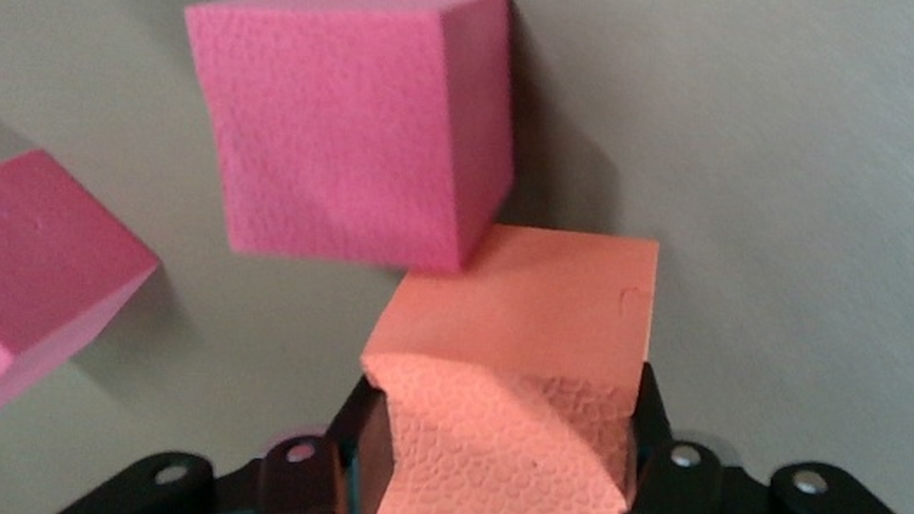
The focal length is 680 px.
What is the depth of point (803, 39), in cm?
18.3
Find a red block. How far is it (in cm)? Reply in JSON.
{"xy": [354, 121], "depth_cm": 14.9}
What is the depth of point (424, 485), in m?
0.148
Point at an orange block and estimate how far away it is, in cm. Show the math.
Pixel: (506, 413)
Edges: (381, 391), (633, 415)
Span in the image = √((633 - 381)² + (415 - 391)²) = 253 px
Real span ≈ 5.3 cm
Depth = focal length × real span / span in the image = 680 × 5.3 / 253 = 14.2 cm
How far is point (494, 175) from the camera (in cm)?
18.9
